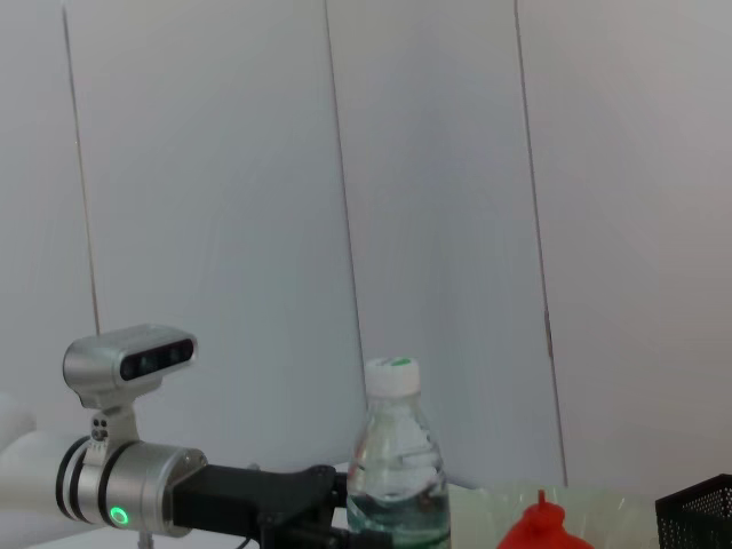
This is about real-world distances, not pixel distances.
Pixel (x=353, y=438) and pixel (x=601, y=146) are 59.2 centimeters apart.
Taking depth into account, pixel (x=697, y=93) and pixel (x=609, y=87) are 8.5 centimeters apart.
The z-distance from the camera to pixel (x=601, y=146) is 62.7 centimeters.
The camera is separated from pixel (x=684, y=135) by 55.8 centimeters.
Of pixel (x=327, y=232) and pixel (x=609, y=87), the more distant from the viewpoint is pixel (x=327, y=232).
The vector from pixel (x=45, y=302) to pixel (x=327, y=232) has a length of 38.8 centimeters.
